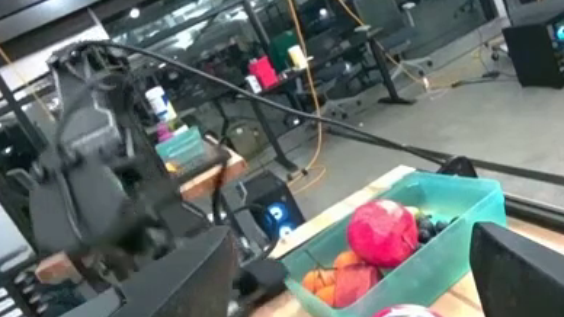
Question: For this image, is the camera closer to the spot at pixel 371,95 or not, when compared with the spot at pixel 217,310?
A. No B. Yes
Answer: A

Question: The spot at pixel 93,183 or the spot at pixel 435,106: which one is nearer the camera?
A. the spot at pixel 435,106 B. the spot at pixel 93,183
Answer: B

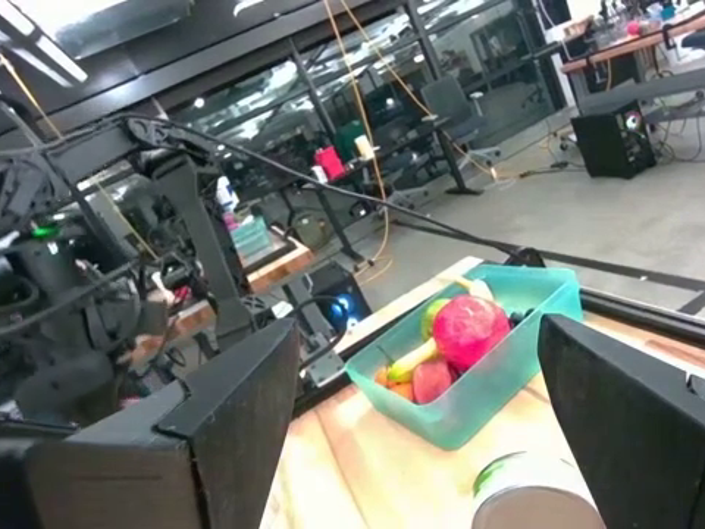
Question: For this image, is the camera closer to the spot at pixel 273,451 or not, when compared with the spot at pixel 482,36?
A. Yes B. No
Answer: A

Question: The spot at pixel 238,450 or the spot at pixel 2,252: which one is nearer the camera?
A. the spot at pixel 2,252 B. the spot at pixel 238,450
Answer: B

